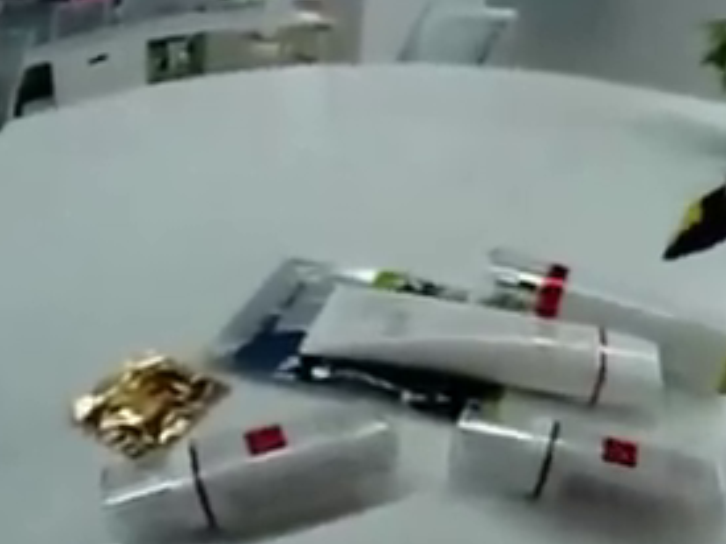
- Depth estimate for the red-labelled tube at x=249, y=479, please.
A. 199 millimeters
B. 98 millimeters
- A
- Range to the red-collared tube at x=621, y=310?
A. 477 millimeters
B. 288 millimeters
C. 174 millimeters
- B
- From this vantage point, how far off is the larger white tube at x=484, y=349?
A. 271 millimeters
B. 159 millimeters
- A
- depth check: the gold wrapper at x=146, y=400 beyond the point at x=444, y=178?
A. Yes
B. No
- B
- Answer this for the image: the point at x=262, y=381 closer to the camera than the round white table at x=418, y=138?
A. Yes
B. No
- A
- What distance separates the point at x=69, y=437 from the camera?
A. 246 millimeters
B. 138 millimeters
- A
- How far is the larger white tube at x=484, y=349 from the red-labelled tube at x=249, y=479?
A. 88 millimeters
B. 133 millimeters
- B
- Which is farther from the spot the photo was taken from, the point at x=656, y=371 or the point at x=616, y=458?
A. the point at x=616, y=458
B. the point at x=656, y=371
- B
